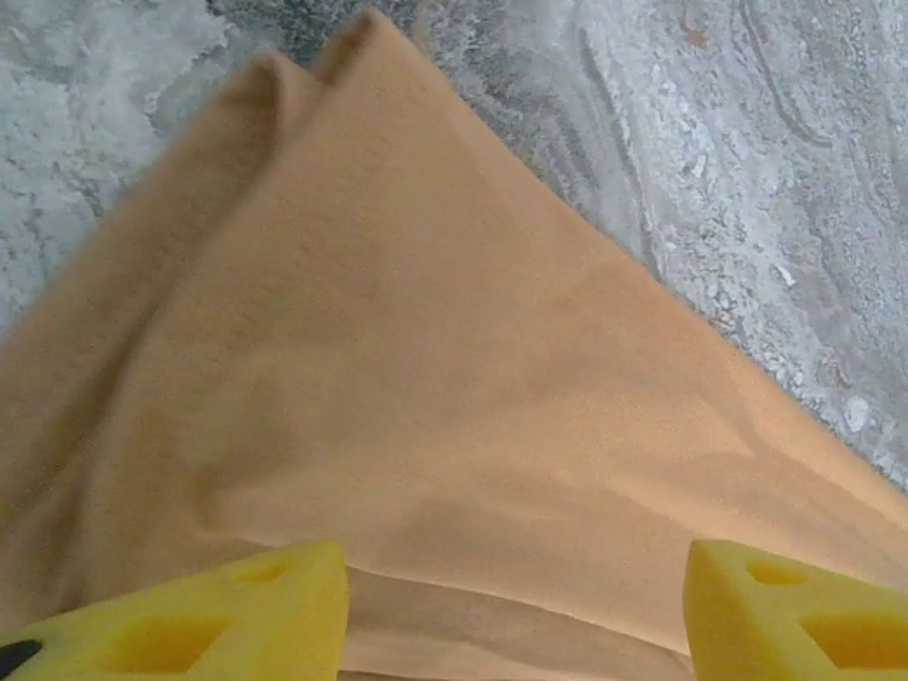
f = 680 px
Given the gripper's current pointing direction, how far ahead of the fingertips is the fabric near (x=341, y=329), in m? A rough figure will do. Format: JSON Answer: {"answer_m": 0.04}
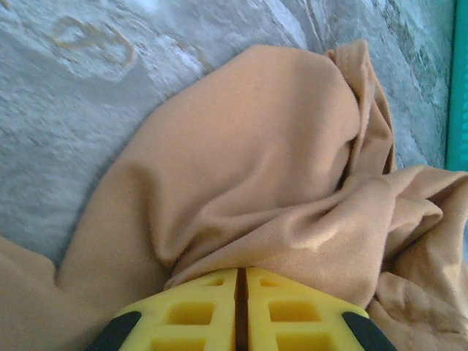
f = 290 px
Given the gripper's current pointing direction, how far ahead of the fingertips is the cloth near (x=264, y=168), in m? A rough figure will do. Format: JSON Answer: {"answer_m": 0.03}
